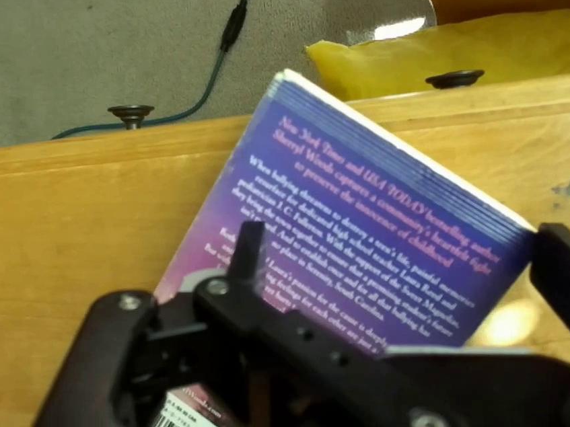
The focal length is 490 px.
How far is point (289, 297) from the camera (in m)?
0.17
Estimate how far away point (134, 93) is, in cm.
106.6
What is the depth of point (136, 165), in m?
0.22
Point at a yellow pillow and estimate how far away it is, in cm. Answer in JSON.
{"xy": [525, 46], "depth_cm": 44.6}
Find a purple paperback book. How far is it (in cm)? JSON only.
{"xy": [399, 247], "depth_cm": 16.2}
